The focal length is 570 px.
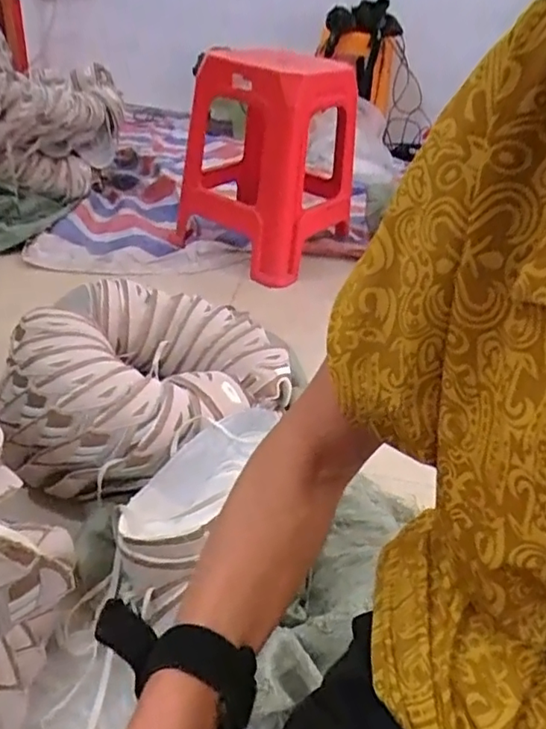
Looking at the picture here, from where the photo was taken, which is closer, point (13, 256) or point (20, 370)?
point (20, 370)

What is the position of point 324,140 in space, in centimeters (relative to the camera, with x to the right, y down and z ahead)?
(19.8, -85.6, 218.1)

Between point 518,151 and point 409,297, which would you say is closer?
point 518,151

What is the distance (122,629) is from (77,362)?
0.58 meters

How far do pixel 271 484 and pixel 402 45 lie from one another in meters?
2.33

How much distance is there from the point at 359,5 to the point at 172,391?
6.219 ft

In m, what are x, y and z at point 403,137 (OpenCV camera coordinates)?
(0.530, -0.920, 2.316)

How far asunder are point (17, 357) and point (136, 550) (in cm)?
36.8

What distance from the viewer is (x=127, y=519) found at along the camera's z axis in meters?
0.71

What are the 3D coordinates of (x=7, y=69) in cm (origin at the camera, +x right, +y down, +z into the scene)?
(-64.8, -71.9, 139.7)

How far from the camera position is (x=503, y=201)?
0.22 m

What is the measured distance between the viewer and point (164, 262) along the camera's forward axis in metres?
1.47

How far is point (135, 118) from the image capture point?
2.22 metres

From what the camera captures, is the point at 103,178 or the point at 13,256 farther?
the point at 103,178

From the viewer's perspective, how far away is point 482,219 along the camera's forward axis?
22.6cm

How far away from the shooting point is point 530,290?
21.5cm

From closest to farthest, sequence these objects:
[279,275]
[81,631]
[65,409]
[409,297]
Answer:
[409,297]
[81,631]
[65,409]
[279,275]

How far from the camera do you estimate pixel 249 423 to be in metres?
0.78

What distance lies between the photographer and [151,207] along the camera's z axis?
1646mm

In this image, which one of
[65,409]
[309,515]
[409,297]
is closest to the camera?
[409,297]

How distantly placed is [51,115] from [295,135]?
0.66m

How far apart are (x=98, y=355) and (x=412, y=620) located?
2.023 feet

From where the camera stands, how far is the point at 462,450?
10.07 inches
